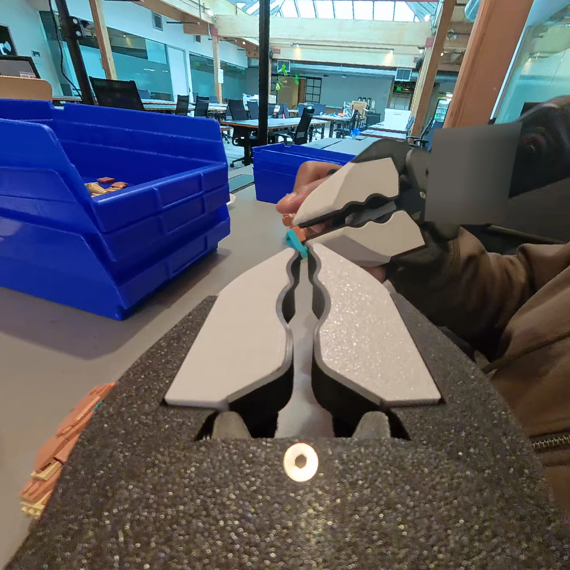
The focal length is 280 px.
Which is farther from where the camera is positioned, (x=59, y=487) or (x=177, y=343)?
(x=177, y=343)

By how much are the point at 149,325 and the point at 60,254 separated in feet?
0.324

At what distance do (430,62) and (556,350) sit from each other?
6274 millimetres

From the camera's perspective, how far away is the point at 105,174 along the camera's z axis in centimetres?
44.8

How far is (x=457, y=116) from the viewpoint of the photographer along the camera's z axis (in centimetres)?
129.4

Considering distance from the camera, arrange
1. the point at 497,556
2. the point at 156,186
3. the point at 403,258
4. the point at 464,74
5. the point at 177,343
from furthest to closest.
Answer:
the point at 464,74, the point at 156,186, the point at 403,258, the point at 177,343, the point at 497,556

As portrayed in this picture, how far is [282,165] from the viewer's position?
31.45 inches

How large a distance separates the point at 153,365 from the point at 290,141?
475.6 cm

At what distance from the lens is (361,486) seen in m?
0.048

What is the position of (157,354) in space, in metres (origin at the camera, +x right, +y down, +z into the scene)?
(-0.033, 0.018, 0.078)

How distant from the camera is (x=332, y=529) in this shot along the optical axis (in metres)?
0.044

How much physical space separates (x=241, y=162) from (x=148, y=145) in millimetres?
4497

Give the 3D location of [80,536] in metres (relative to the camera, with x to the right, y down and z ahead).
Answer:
(-0.030, 0.037, 0.046)

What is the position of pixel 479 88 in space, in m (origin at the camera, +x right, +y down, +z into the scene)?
(0.909, -0.923, 1.210)

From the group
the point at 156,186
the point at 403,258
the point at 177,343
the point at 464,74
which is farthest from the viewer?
the point at 464,74

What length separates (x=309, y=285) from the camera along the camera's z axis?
0.375 meters

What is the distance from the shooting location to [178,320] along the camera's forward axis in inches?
12.12

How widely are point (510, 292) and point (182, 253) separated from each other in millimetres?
378

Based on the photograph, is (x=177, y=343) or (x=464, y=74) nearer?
(x=177, y=343)

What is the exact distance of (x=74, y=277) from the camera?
10.90 inches

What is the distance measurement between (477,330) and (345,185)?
271 mm

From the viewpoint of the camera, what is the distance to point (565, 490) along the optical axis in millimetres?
139
